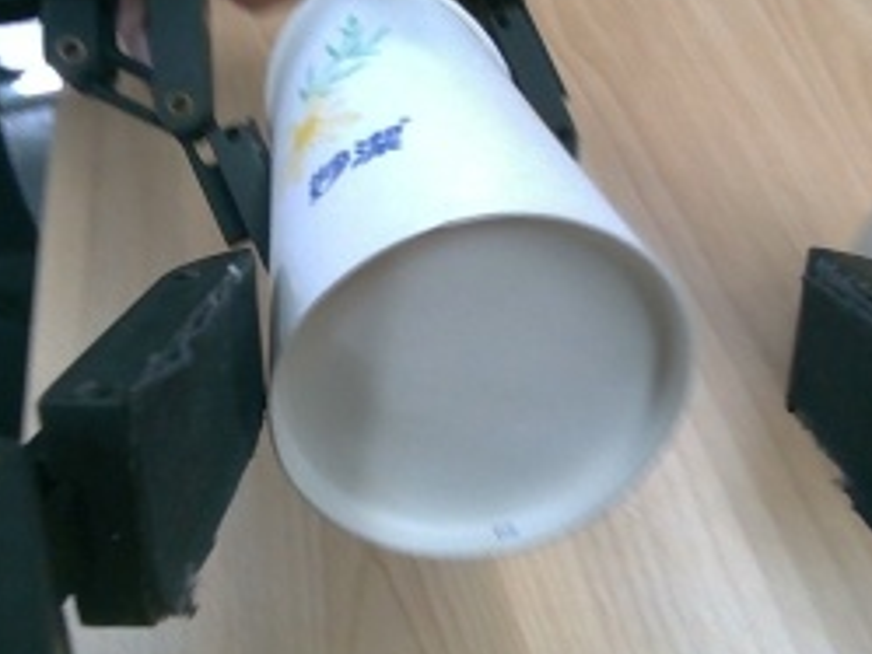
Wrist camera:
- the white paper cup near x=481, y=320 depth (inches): 3.8
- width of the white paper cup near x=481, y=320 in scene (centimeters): 4.8
